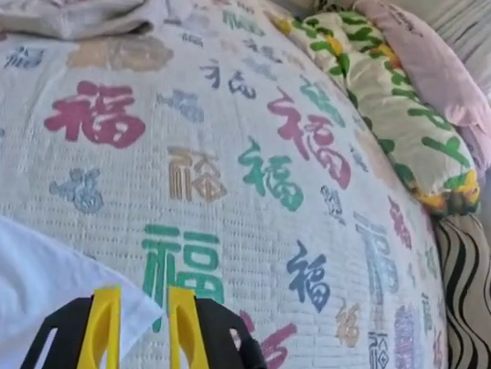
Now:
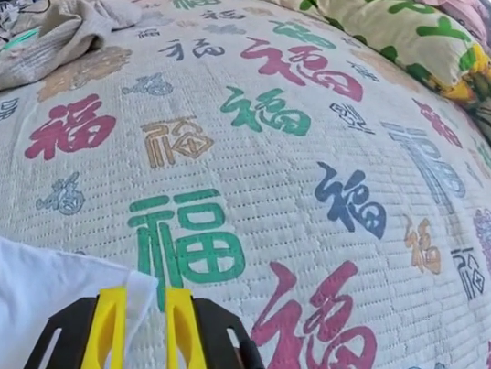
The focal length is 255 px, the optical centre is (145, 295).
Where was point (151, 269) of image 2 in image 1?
[152, 294]
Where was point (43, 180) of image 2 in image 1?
[60, 162]
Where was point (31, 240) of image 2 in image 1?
[40, 224]
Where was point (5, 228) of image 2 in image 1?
[10, 199]
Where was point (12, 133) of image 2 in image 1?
[33, 90]
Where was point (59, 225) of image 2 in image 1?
[72, 220]
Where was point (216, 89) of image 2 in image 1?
[239, 135]
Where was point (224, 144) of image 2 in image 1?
[233, 197]
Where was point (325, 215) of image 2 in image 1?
[288, 284]
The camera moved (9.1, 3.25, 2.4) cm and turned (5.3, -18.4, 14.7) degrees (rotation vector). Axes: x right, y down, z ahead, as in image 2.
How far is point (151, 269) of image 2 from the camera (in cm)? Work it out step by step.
Match in image 1: (152, 294)
Lens distortion: small
Without the rotation = (152, 294) rotated by (-5.3, 18.4, -14.7) degrees = (240, 305)
Shift in x = 240 - 151 = 89 px
Pixels from centre = 240 - 145 = 95 px
Depth = (focal length × move right - pixels from centre × move ahead) / shift = (255 × 9.1 - 95 × 2.4) / 89 = (2320.5 - 228) / 89 = 2092.5 / 89 = 23.5 cm
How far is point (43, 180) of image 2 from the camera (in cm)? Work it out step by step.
Match in image 1: (60, 162)
Lens distortion: too large to triangulate
Estimated depth ≈ 30.3 cm
